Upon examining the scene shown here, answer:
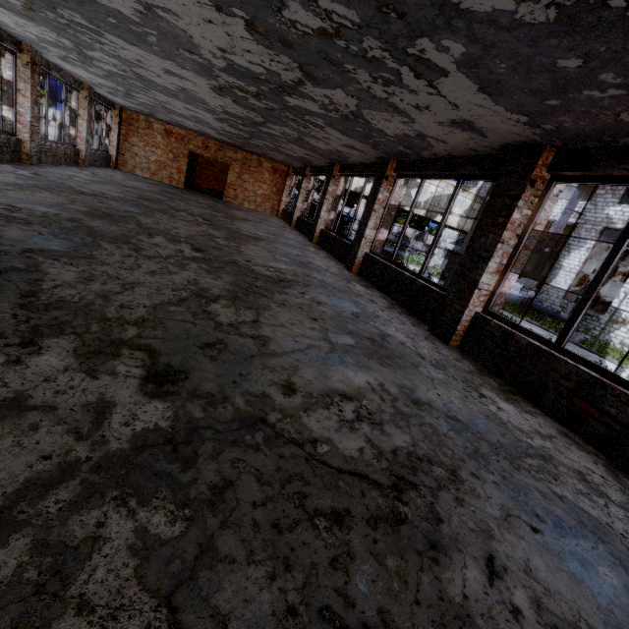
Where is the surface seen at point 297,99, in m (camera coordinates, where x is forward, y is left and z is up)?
(5.96, 0.33, 4.07)

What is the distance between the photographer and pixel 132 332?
2820 millimetres

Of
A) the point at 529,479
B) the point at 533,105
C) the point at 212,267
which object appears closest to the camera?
the point at 529,479

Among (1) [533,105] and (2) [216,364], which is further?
(1) [533,105]

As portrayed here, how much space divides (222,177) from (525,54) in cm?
2885

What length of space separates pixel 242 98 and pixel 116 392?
747 cm

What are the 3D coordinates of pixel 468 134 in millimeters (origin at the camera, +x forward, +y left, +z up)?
(4906, -2399, 2813)

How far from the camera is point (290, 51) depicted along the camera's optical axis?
4062 mm

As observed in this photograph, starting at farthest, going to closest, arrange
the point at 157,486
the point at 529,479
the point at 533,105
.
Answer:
the point at 533,105 > the point at 529,479 > the point at 157,486

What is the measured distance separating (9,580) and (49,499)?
0.31 metres

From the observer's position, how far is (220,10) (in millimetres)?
3600

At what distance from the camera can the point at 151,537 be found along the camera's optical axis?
4.51ft

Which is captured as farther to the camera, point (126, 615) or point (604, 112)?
point (604, 112)

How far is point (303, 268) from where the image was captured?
7.73 meters

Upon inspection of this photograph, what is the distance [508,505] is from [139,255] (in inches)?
213

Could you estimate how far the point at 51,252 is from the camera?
3.97m

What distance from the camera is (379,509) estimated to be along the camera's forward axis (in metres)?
1.86

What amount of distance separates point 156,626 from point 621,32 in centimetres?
419

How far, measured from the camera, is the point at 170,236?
6.69m

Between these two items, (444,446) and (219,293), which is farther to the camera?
(219,293)

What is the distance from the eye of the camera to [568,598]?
1.70 m

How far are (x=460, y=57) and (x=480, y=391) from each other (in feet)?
11.9

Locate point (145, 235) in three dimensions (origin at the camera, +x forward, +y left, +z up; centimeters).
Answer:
(614, 329, 155)
